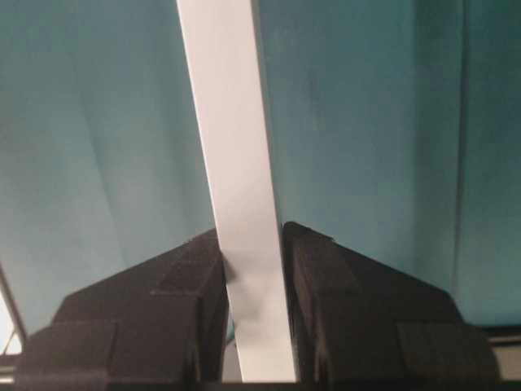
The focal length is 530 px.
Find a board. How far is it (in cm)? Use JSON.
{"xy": [229, 122], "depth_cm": 11.3}
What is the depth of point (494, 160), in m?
0.466
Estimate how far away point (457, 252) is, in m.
0.506
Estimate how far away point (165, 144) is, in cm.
48.7
